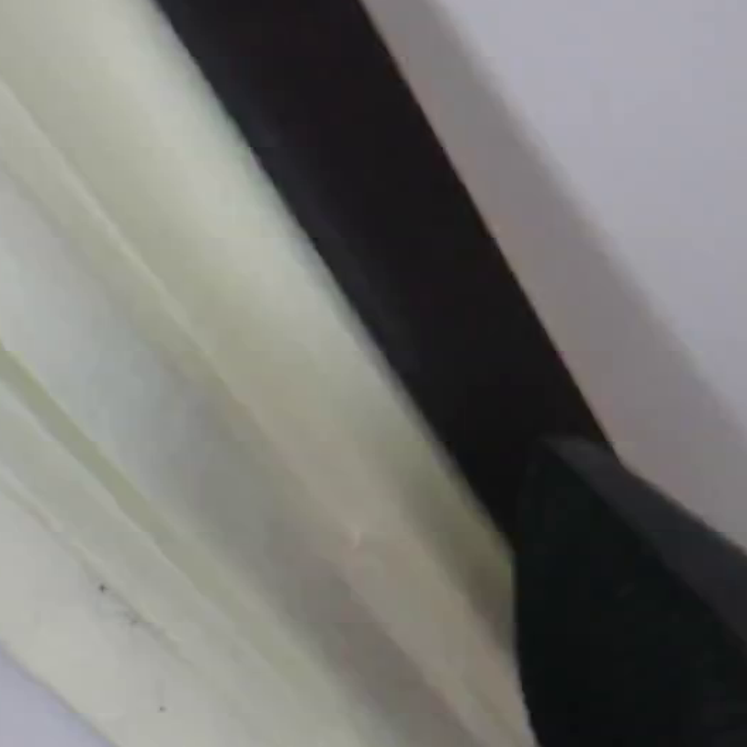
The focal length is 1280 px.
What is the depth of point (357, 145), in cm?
17.1
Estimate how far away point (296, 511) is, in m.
0.18
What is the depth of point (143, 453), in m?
0.19
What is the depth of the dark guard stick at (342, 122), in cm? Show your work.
Real size: about 2.2 cm
Opposite edges: (265, 170), (405, 83)
Apparent size = sqrt((405 - 265)^2 + (170 - 83)^2) = 165 px
Distance from the camera = focal length * real size / apparent size = 1280 * 2.2 / 165 = 17.1 cm
